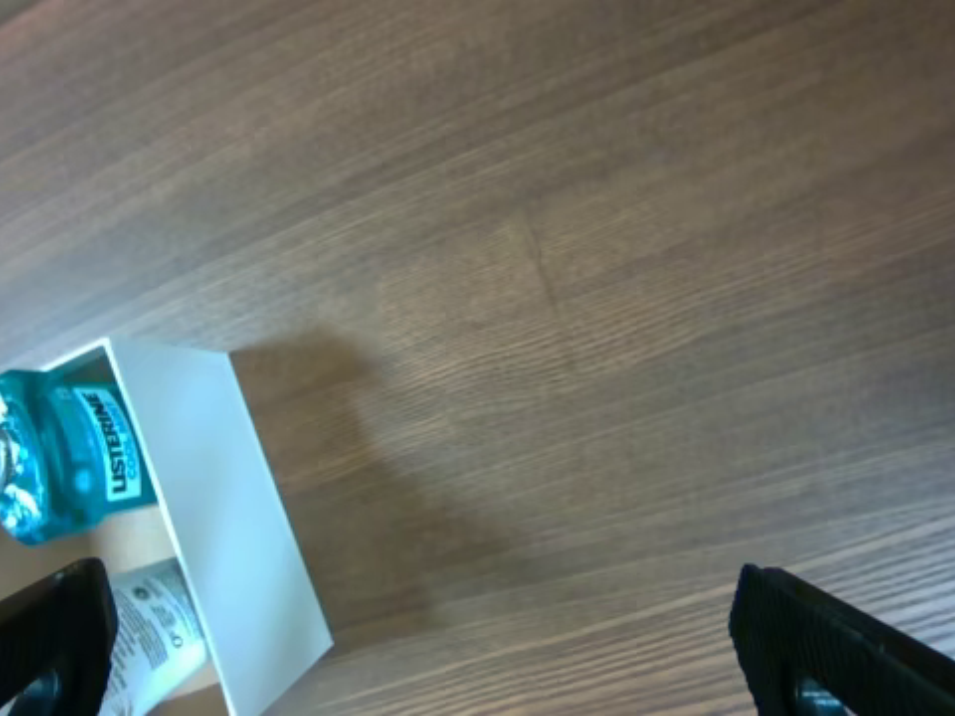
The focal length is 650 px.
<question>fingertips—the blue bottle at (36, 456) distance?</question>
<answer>The blue bottle at (36, 456) is 0.239 metres away.</answer>
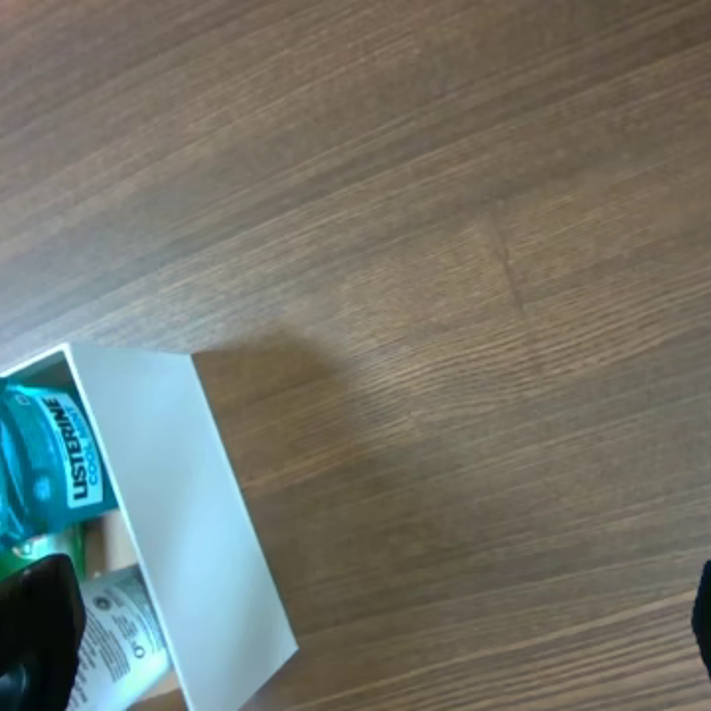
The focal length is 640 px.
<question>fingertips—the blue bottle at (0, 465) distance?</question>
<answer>The blue bottle at (0, 465) is 0.234 metres away.</answer>
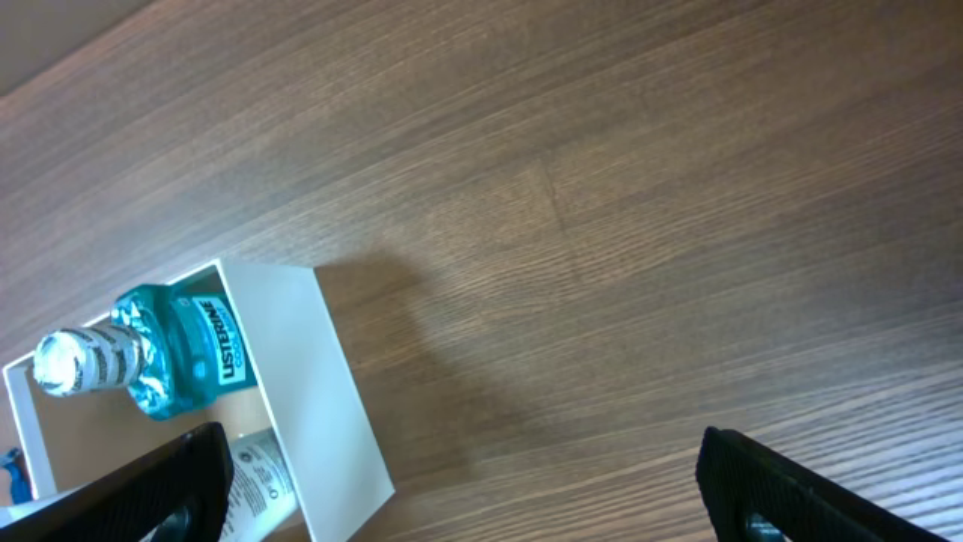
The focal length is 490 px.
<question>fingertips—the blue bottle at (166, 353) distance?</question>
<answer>The blue bottle at (166, 353) is 0.234 metres away.</answer>
